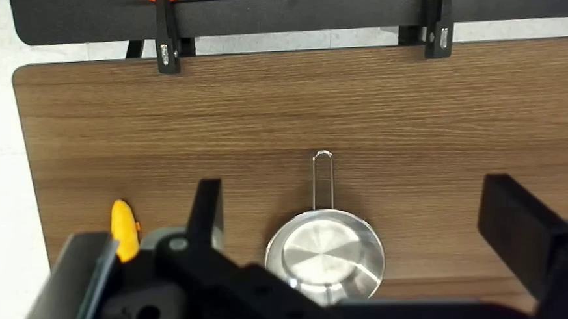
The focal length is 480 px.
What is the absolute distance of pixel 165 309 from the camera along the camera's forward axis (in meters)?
0.12

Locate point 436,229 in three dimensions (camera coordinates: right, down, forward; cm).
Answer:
(17.8, 8.1, 56.8)

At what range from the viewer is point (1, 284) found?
142.8cm

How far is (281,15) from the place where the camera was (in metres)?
0.47

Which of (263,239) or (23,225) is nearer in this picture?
(263,239)

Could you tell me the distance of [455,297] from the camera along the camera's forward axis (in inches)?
23.73

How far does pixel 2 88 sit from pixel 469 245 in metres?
1.17

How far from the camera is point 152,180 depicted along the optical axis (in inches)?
21.19

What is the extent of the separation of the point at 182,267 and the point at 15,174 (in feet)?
4.55

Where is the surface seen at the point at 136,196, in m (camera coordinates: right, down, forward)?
(-0.169, 0.042, 0.545)

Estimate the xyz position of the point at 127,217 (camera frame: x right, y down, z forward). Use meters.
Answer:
(-0.173, 0.064, 0.526)

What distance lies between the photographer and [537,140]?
1.724 feet

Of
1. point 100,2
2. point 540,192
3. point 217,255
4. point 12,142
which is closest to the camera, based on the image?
point 217,255

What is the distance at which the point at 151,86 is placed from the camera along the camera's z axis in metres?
0.50

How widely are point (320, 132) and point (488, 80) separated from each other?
0.598 feet

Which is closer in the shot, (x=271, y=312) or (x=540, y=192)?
(x=271, y=312)

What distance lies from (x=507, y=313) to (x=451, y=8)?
0.39 meters

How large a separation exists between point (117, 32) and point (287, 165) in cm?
22.7

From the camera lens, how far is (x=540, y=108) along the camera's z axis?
0.51 metres

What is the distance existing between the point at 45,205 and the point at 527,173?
549 mm

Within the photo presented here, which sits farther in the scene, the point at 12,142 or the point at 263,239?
the point at 12,142

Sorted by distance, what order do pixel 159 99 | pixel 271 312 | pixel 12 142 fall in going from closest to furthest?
1. pixel 271 312
2. pixel 159 99
3. pixel 12 142

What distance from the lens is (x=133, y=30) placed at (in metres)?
0.48
